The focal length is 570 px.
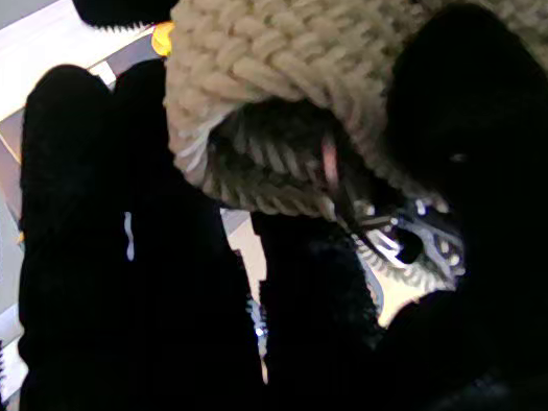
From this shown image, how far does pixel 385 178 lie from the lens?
0.310 ft

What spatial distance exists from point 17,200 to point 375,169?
12.71 inches

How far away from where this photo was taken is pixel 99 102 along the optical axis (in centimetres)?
10.1

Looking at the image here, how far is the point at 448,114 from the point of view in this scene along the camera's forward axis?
80 millimetres

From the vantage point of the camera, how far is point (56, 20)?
1.264 ft

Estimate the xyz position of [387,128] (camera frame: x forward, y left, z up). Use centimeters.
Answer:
(9.0, -1.7, 1.2)

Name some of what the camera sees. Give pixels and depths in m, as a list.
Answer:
- belt (290,45): 0.085 m

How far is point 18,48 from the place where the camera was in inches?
14.48

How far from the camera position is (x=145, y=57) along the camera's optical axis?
1.385 ft

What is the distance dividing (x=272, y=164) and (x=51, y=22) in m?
0.351

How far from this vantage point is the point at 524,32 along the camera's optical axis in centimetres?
10.0

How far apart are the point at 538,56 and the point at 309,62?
41 millimetres

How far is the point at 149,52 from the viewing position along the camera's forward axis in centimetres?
42.5

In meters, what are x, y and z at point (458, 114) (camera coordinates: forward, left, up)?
(0.079, -0.024, 0.012)

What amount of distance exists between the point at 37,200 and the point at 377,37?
0.211 feet
